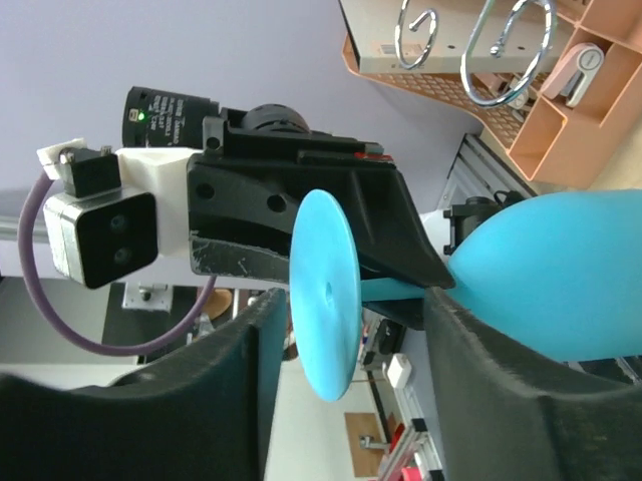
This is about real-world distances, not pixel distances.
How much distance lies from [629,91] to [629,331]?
0.386 meters

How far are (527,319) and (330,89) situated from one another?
0.640 meters

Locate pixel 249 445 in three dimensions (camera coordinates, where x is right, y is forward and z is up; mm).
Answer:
(-15, 92, -43)

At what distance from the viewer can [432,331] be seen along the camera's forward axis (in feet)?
0.392

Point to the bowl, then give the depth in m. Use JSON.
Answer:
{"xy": [580, 272], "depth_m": 0.162}

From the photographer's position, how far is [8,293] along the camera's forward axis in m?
3.762

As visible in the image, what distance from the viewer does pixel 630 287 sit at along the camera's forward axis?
0.162 m

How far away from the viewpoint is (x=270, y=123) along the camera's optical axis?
27.2cm

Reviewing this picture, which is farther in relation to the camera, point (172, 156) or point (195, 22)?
point (195, 22)

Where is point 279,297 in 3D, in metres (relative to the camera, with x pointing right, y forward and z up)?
(-0.012, 0.130, -0.017)

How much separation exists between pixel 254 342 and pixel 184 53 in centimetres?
68.6

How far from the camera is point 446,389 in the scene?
0.101 m

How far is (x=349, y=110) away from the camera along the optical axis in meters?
0.762

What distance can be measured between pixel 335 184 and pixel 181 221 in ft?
0.264

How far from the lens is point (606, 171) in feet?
1.620

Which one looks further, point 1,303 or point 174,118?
point 1,303

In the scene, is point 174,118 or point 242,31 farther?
point 242,31

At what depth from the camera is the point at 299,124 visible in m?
0.280
